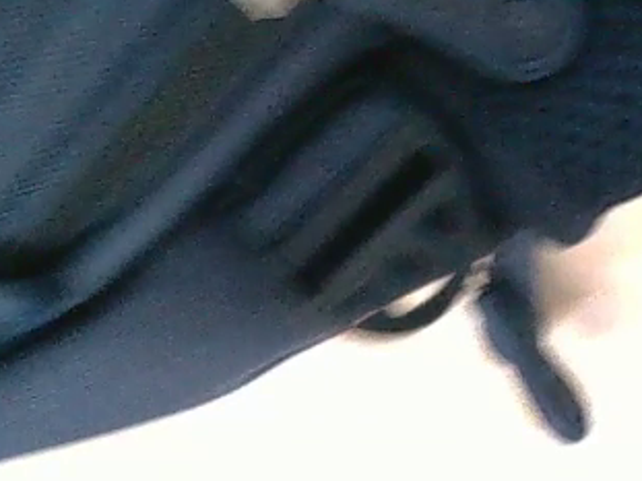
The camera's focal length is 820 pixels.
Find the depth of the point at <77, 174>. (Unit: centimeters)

11.8

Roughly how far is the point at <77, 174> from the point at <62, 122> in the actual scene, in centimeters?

0.8

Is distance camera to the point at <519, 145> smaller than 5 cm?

nope

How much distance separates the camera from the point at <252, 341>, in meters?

0.123

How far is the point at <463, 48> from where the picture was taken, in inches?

4.0

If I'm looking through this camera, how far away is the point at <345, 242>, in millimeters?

115

